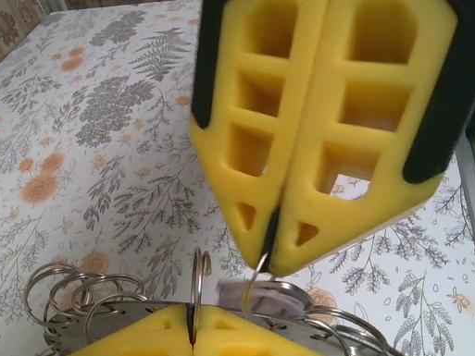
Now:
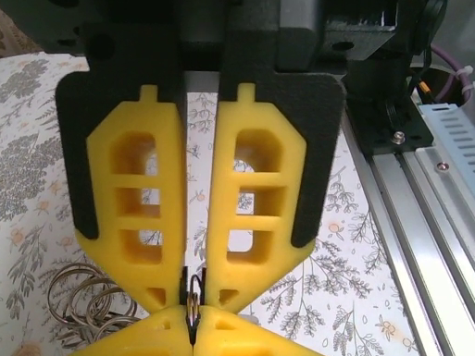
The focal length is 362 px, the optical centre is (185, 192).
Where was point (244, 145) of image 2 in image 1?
moved
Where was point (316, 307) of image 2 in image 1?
[383, 267]
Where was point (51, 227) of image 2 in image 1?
[131, 158]
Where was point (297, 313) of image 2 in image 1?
[362, 270]
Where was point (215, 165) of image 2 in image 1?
moved
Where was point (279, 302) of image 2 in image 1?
[344, 256]
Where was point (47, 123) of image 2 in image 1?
[139, 67]
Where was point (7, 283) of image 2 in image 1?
[86, 199]
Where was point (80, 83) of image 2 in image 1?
moved
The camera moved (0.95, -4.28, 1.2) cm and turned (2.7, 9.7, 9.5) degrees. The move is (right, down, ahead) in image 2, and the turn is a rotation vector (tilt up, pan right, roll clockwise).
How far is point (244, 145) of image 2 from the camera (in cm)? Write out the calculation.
In image 1: it moved, so can't triangulate
Depth by eye ≈ 8.7 cm
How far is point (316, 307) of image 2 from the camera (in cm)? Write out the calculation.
In image 1: (383, 267)
Lens distortion: small
Corrected for the turn = (383, 267) rotated by (-2.7, -9.7, -9.5) degrees = (321, 252)
Shift in y = 252 − 307 = -55 px
Pixels from centre = 252 − 192 = 60 px
Depth = (focal length × move down − pixels from centre × move ahead) ÷ shift = (362 × (-4.28) − 60 × 1.2) ÷ (-55) = (-1549.36 − 72) ÷ (-55) = -1621.36 ÷ (-55) = 29.5 cm
